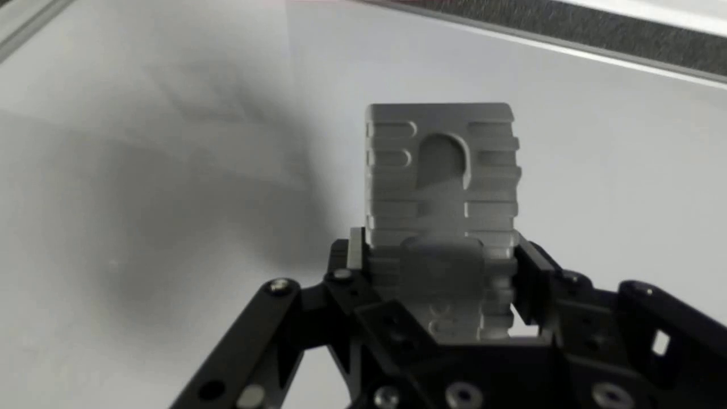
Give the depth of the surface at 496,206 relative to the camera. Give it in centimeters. The surface at 496,206 sits about 14.0 centimeters away.
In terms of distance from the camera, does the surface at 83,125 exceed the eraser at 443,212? yes
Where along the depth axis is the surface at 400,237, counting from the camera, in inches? That's 5.5 inches.
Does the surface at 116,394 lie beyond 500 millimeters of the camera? no
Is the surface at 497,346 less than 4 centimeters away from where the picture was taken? no
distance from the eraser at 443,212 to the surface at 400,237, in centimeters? It's about 1.8 centimeters.
